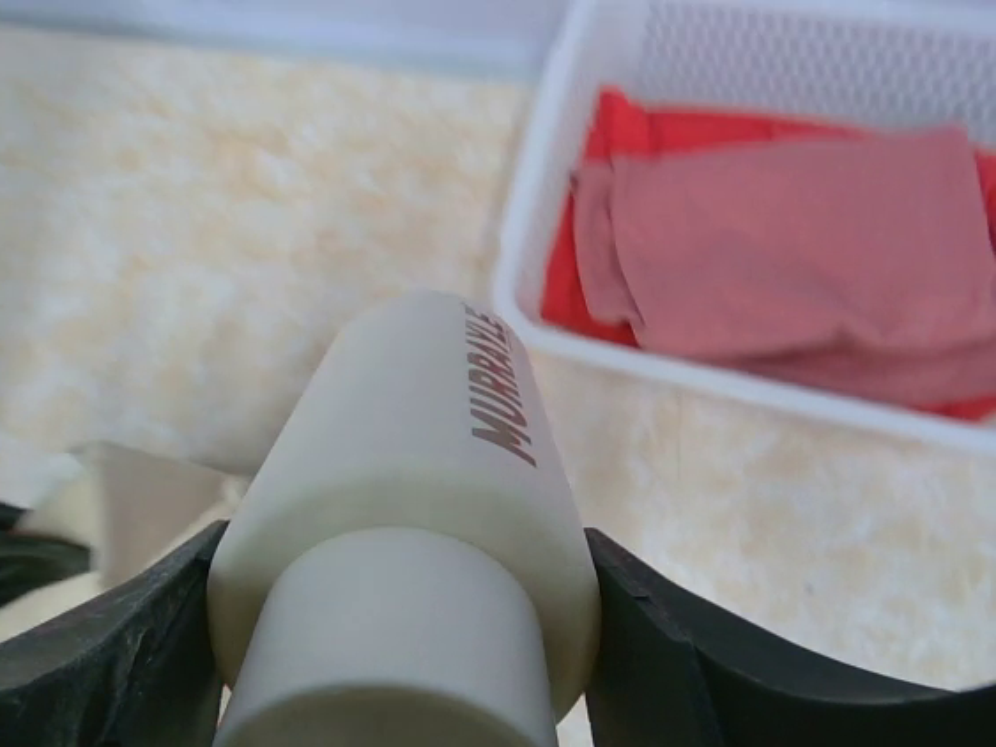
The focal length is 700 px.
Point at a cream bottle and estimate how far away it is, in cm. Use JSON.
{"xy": [404, 592], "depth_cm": 9.0}
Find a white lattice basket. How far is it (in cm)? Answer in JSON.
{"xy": [876, 62], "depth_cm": 44.6}
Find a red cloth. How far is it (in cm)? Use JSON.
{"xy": [625, 128], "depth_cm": 48.3}
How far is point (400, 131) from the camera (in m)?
0.57
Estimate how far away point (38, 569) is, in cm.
31.2
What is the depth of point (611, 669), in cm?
10.8
